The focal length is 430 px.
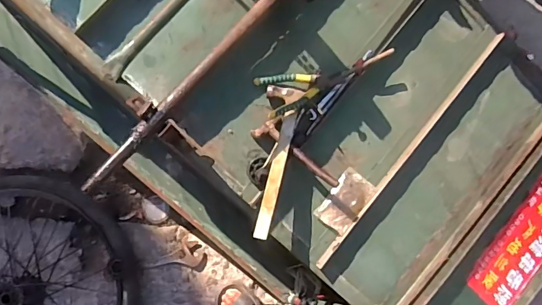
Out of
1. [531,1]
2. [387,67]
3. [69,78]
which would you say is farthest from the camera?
[531,1]

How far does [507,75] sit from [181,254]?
3.193 feet

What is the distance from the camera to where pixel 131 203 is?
1.331 metres

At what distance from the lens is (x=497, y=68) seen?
1.044 metres

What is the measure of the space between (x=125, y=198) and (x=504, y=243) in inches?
41.70

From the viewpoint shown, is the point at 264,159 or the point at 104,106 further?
the point at 104,106

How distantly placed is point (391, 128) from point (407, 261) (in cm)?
31.3

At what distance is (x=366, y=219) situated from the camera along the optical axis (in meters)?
0.980

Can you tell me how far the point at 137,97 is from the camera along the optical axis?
815 mm

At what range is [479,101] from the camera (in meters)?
1.044

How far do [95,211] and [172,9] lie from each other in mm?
629

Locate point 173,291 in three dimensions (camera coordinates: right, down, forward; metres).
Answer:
(-0.276, 0.398, 1.224)

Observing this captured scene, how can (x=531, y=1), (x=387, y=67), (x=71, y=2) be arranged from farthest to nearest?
1. (x=531, y=1)
2. (x=387, y=67)
3. (x=71, y=2)

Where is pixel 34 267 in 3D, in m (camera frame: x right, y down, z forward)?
(-0.681, 0.333, 1.244)

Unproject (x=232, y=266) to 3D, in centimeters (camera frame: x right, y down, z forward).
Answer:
(-11.3, 33.3, 125.8)

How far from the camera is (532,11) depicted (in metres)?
1.410

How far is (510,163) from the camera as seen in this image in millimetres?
1031

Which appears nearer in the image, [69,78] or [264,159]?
[264,159]

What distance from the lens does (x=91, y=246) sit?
1.262m

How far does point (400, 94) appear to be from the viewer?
3.298 feet

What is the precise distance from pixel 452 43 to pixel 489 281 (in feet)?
1.932

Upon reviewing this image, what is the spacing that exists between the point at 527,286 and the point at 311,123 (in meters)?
0.730

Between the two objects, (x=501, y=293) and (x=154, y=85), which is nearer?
(x=154, y=85)
